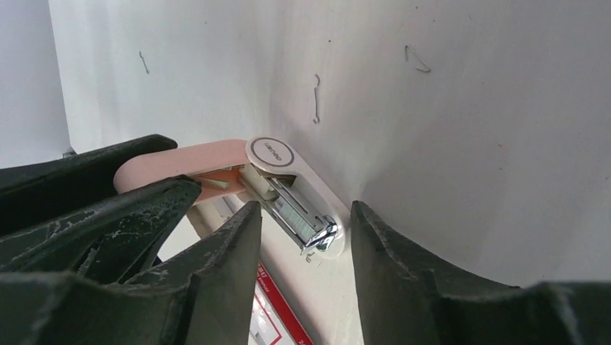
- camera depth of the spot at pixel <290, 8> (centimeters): 15.6
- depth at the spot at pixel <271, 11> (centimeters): 16.6
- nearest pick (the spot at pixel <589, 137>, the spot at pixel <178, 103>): spot at pixel <589, 137>
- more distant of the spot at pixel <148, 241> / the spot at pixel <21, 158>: spot at pixel <21, 158>
